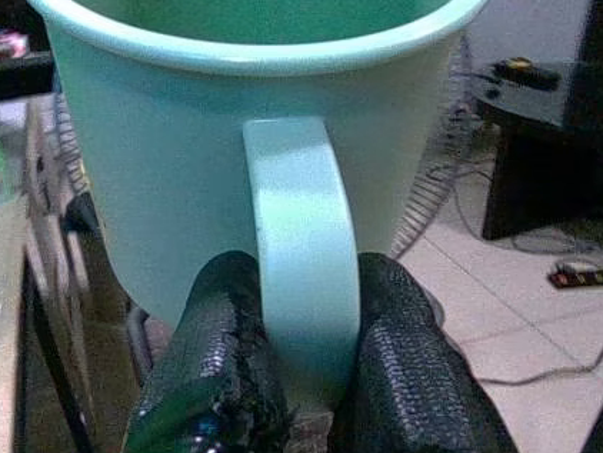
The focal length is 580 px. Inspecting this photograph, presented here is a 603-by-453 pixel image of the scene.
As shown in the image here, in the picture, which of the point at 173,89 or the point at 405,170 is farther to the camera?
the point at 405,170

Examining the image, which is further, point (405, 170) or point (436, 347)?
point (405, 170)

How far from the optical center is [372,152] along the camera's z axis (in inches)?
3.86

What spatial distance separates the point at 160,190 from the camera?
0.101 m

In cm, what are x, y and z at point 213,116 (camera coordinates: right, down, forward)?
(-1.3, -1.6, 8.4)

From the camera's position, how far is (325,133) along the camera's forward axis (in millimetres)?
83

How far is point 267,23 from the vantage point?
0.484 feet

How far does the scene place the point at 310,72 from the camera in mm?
77

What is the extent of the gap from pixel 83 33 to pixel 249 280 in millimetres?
42

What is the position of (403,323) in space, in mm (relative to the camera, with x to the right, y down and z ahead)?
(12, 12, 72)

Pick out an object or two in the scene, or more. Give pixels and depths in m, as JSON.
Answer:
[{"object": "mint-green mug", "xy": [255, 82], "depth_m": 0.079}]

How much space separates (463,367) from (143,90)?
0.058 meters

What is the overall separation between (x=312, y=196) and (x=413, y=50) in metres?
0.027

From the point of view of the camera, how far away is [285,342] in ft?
0.232

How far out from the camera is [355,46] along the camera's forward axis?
0.260 ft

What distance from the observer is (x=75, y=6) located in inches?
3.27

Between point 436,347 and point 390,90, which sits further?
point 390,90
